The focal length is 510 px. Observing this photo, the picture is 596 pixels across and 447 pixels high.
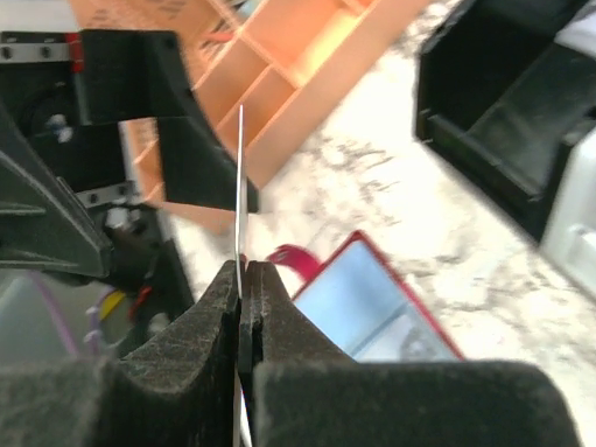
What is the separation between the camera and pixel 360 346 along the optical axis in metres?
0.336

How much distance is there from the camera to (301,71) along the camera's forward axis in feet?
1.525

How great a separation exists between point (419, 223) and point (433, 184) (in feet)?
0.095

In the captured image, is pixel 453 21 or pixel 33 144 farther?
pixel 453 21

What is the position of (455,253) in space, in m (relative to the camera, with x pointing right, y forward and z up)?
(0.099, 0.326, -0.019)

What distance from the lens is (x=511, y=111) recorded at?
1.095 ft

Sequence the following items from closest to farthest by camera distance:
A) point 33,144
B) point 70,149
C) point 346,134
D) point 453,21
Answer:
point 33,144 < point 70,149 < point 453,21 < point 346,134

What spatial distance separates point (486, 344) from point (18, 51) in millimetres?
291

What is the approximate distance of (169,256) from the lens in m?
0.544

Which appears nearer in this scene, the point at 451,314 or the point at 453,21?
the point at 453,21

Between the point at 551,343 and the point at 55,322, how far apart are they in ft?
2.041

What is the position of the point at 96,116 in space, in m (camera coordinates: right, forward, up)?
(-0.108, 0.263, 0.058)

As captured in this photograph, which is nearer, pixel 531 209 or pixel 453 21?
pixel 531 209

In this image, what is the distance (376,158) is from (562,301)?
6.90 inches

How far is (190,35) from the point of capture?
0.673m

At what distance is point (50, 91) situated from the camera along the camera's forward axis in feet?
0.835

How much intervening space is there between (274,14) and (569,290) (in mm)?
321

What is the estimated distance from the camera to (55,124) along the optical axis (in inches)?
10.08

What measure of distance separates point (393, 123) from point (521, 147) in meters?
0.109

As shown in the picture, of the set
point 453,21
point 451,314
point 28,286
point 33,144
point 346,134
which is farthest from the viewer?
point 28,286

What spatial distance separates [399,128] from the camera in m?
0.396

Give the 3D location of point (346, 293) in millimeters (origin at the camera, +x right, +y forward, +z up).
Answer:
(34, 358, -49)

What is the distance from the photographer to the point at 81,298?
25.38 inches
